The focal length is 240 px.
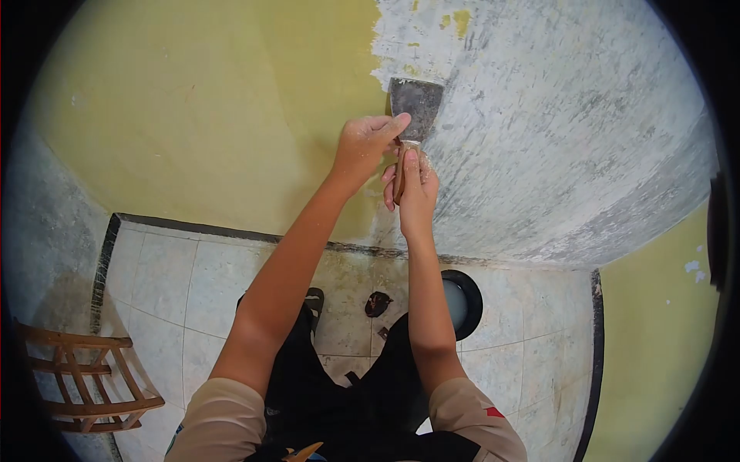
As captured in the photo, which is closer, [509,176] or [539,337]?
[509,176]

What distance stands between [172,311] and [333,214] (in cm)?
99.2

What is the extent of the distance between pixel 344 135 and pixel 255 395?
34.8 cm

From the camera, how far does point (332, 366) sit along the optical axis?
0.769 meters

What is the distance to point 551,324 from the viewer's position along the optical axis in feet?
3.041

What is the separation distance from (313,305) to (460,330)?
52.0 centimetres

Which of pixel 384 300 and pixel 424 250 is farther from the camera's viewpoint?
pixel 384 300

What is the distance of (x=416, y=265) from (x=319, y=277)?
1.985 ft

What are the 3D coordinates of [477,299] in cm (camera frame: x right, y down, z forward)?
(38.0, 23.0, 71.4)

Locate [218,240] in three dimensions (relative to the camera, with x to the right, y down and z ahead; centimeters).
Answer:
(-64.0, 3.7, 89.3)

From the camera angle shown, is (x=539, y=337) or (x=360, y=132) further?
(x=539, y=337)

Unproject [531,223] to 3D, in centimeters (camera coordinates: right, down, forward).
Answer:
(52.6, -2.6, 61.2)

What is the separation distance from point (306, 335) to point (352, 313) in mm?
445

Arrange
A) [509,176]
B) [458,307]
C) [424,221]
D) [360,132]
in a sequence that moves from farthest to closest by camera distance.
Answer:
[458,307], [509,176], [424,221], [360,132]

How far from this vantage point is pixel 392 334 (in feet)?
1.928

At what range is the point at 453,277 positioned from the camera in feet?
2.471

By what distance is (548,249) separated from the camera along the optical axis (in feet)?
2.569

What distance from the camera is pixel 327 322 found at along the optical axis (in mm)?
841

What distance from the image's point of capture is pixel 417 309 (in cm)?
39.5

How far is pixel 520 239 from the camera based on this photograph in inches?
28.11

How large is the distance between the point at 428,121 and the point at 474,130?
0.333 ft

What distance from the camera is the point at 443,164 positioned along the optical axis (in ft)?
1.428

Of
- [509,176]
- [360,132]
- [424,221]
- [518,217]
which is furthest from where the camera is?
[518,217]
